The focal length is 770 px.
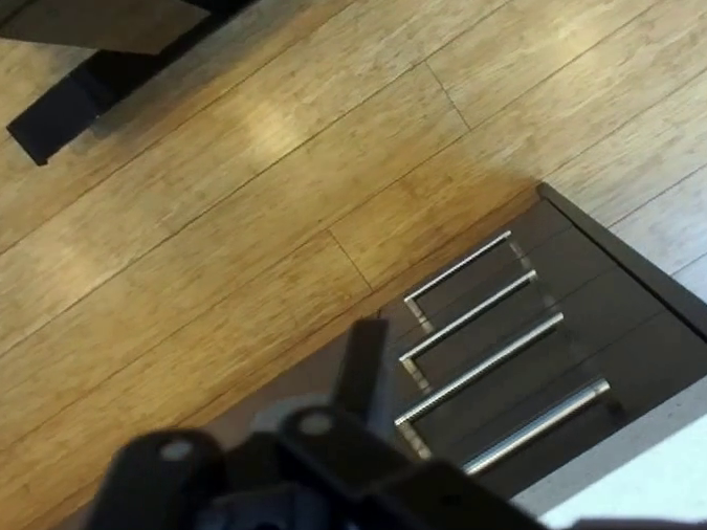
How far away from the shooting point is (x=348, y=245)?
53.74 inches

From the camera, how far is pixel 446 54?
4.178ft

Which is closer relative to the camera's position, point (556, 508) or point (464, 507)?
point (464, 507)

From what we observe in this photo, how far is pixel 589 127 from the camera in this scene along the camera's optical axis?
4.192 feet

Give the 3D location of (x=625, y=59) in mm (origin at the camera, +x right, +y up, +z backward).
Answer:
(456, 346, -1246)

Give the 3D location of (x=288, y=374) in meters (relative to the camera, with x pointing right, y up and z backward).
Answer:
(-0.106, -0.185, -1.319)

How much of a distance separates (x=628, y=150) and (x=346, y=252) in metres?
0.52

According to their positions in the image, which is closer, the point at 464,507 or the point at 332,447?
the point at 464,507

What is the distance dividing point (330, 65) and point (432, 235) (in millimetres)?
334

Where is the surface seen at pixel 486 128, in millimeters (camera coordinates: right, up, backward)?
(228, 234, -1294)

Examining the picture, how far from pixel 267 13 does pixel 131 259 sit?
48.6 centimetres

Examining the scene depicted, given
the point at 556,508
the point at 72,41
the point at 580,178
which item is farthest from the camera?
the point at 580,178

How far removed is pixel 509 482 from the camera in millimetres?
477

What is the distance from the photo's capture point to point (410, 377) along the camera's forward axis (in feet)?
2.54

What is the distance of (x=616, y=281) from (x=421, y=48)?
2.290ft

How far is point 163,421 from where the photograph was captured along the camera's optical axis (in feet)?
4.84

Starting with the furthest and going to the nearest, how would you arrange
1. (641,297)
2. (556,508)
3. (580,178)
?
(580,178) > (641,297) > (556,508)

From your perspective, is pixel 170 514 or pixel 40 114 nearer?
pixel 170 514

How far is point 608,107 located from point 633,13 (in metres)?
0.16

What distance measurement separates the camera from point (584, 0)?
1232mm

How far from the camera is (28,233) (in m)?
1.41

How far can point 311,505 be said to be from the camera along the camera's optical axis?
0.11 metres

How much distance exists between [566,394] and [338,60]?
2.909 ft
